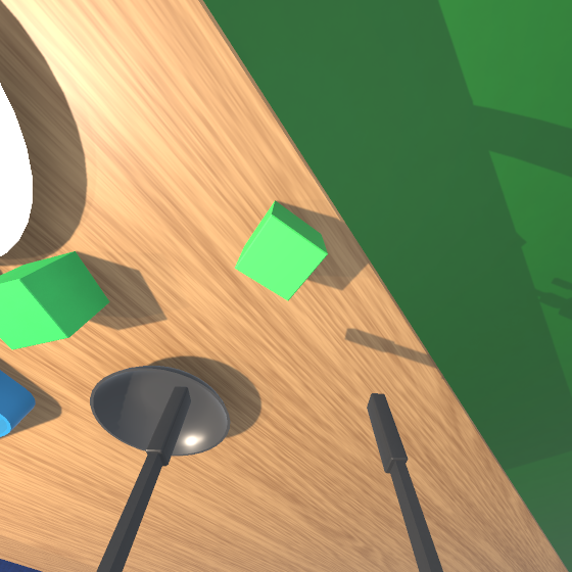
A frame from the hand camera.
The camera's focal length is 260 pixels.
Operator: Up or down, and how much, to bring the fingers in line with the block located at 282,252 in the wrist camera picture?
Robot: Offset is 57 mm up.
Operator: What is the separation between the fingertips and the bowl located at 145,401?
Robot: Something like 227 mm.
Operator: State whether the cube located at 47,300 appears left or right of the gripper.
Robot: From what I can see, left.
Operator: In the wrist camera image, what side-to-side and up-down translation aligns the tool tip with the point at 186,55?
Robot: 55 mm to the left and 160 mm up, then it's aligned.
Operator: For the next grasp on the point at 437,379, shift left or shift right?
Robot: Pretty sure it's right.
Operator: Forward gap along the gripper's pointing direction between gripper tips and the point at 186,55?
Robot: Roughly 107 mm.
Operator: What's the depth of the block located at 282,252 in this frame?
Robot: The depth is 162 mm.
